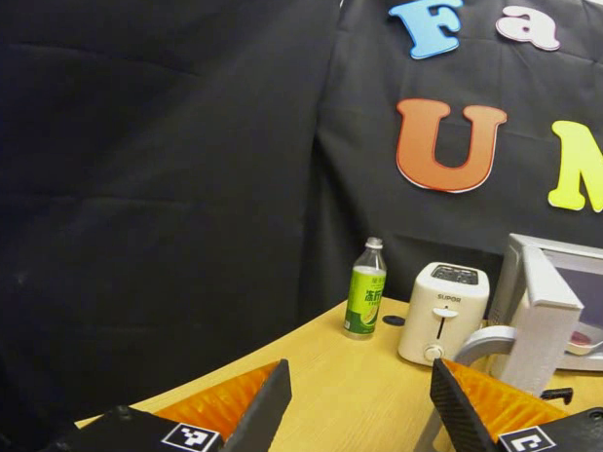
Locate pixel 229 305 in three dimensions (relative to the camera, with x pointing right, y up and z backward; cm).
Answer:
(-19.9, -23.5, -79.2)

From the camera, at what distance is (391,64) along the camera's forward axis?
32.76 inches

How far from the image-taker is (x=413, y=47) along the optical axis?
80.2 cm

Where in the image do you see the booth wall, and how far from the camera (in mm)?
[143,165], 613 mm

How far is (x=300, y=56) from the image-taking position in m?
0.777

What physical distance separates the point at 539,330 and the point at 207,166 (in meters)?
0.714

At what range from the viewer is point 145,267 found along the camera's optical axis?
0.649 m

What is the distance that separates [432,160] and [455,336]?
1.829 feet

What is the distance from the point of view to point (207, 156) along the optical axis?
0.696 m

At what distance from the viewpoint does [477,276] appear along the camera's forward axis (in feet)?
1.583

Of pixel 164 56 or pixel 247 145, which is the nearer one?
pixel 164 56

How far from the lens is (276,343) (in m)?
0.473

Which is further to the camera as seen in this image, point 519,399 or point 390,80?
point 390,80

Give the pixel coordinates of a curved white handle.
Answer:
(474, 347)

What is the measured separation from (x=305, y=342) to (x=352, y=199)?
19.37 inches

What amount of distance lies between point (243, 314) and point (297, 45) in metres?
0.870

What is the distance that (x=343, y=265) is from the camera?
91.3cm

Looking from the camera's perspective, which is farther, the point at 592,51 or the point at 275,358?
the point at 592,51

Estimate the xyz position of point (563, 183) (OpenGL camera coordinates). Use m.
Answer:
(0.677, 0.133, -0.597)
